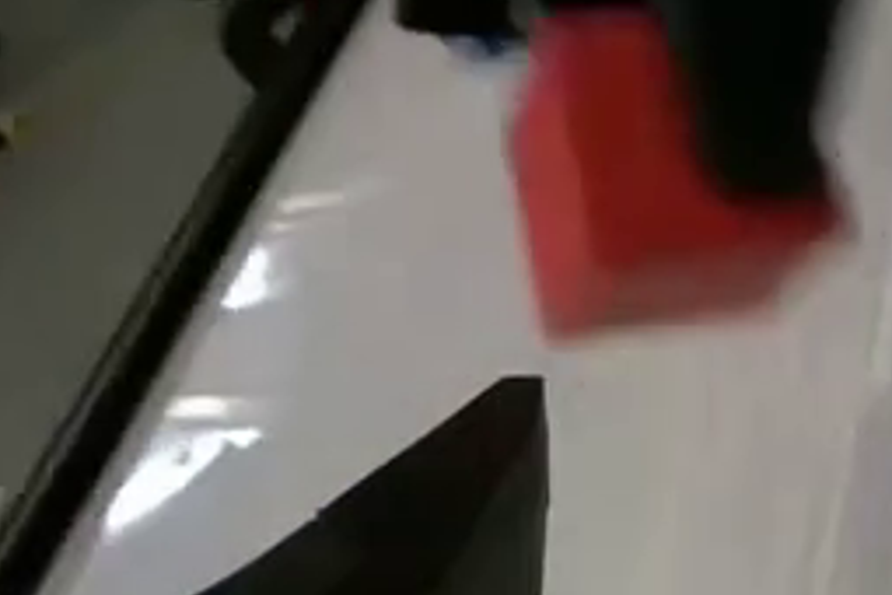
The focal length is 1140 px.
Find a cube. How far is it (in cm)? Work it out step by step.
Position in the image: (638, 225)
Edge pixels: (644, 12), (697, 315)
Size in the image = √((697 - 644)² + (315 - 12)²) = 308 px
Physical size ≈ 3.5 cm
Depth = focal length · physical size / size in the image = 1140 · 3.5 / 308 = 13.0 cm
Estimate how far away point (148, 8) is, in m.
3.153
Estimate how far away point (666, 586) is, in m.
0.318
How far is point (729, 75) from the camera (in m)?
0.121
